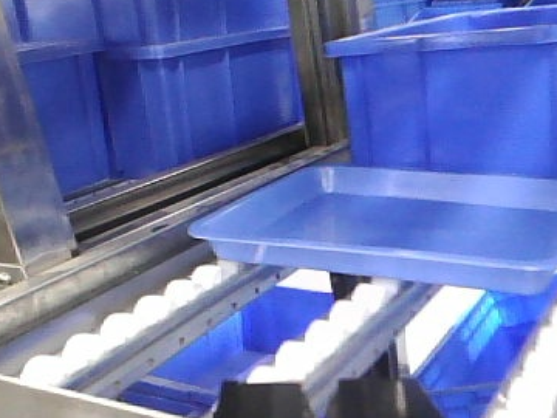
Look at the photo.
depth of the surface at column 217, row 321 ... 24.9 in
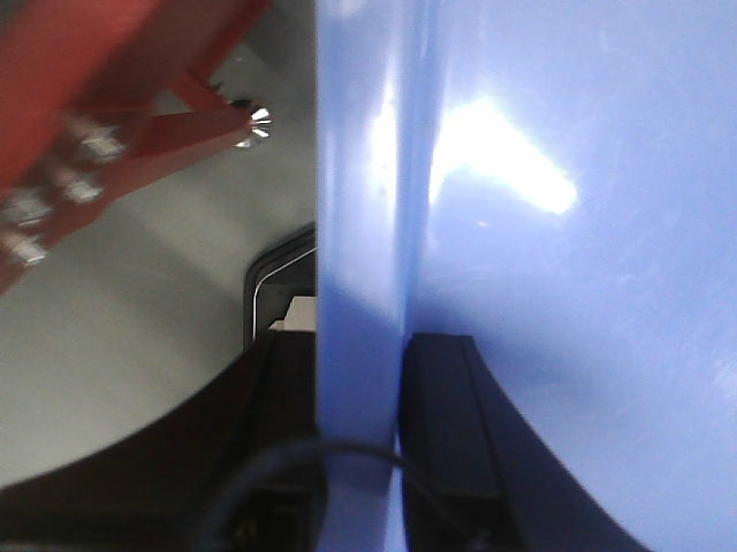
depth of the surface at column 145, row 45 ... 10.0 in
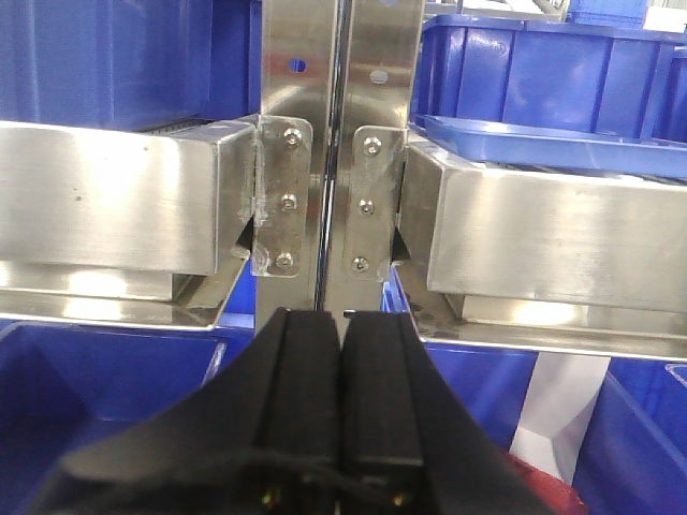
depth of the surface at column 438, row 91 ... 29.5 in
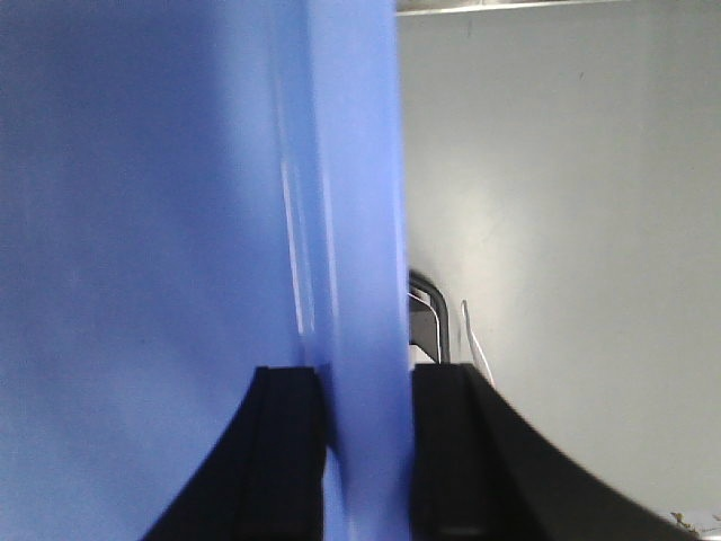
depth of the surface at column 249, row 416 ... 3.8 in
